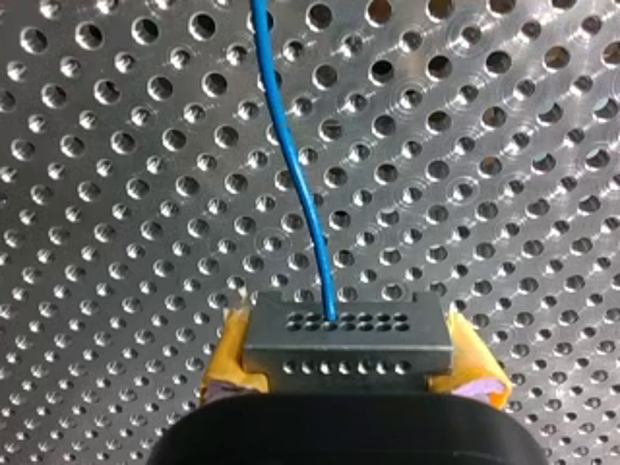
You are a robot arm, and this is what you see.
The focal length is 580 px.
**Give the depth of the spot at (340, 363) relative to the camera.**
about 11 cm

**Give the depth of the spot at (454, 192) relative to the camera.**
about 24 cm

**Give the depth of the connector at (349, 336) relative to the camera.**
about 12 cm

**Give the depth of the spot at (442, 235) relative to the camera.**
about 24 cm

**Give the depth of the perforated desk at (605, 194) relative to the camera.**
about 23 cm

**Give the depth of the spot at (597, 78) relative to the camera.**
about 20 cm

